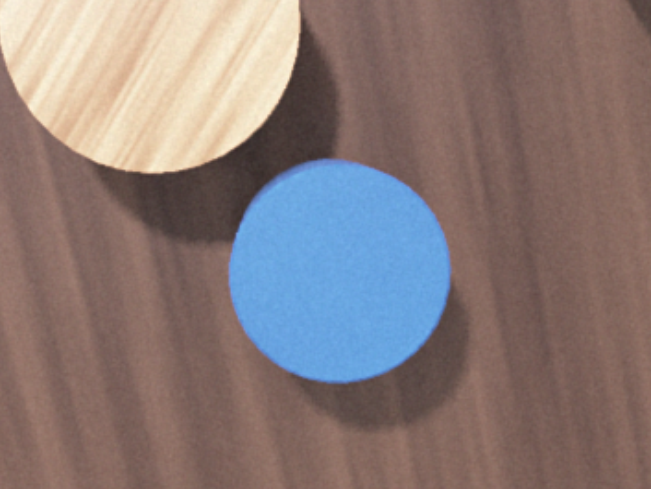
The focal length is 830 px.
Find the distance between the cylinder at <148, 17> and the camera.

Roughly 13.1 centimetres.

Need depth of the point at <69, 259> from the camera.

Roughly 15.9 centimetres.

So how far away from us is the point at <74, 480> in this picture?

Roughly 16.5 centimetres.

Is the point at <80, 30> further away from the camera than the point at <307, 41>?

Nope.

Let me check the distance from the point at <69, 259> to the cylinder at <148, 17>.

Roughly 5.3 centimetres.

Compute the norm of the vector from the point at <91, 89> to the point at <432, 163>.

Roughly 6.6 centimetres.

